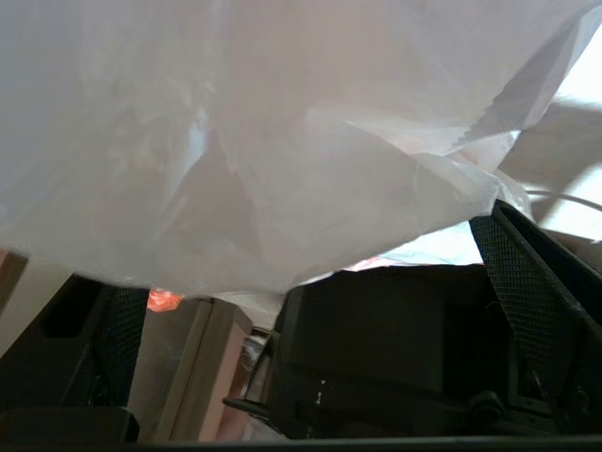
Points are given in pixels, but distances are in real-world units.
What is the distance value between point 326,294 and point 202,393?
73.6 centimetres

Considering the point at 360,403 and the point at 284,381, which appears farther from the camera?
the point at 284,381

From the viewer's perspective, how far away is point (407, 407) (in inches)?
13.78

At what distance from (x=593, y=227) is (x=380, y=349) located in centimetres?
23.2

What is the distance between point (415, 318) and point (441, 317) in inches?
0.93

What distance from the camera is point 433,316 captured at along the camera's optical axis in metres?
0.402

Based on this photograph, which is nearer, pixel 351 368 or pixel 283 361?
pixel 351 368

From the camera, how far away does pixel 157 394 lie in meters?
1.024

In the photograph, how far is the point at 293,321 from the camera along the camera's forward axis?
49.4 cm

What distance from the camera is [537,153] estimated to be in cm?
33.4

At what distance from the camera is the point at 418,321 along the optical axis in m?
0.402

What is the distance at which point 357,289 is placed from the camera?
18.05 inches

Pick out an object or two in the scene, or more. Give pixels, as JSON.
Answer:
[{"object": "film", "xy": [254, 125]}]

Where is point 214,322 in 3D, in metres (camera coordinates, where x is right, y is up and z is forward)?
(-0.246, -0.271, 1.139)

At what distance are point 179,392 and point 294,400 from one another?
29.61 inches

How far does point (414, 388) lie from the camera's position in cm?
35.9

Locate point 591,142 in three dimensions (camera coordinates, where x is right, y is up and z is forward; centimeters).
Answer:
(21.2, 6.1, 31.2)
